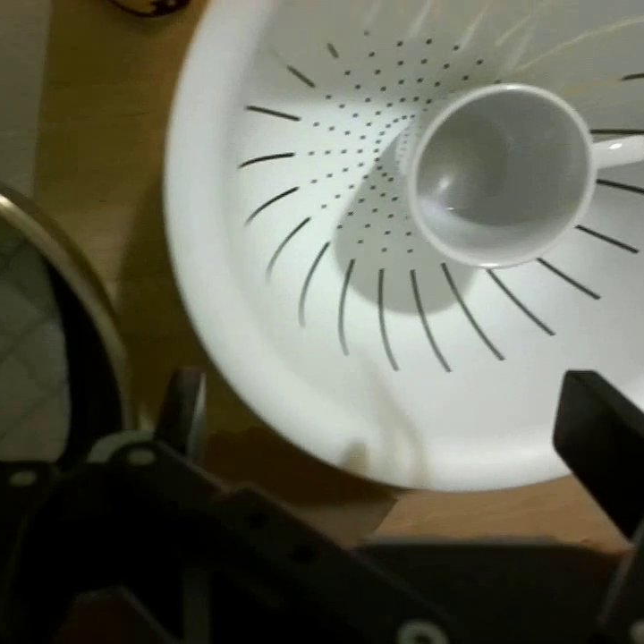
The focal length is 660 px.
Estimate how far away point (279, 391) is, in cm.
27.2
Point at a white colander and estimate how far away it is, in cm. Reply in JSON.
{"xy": [394, 351], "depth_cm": 36.4}
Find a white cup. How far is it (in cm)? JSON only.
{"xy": [502, 159], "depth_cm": 37.4}
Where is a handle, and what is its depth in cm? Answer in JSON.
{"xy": [625, 150], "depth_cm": 31.5}
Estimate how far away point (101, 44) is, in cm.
36.2
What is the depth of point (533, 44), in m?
0.355
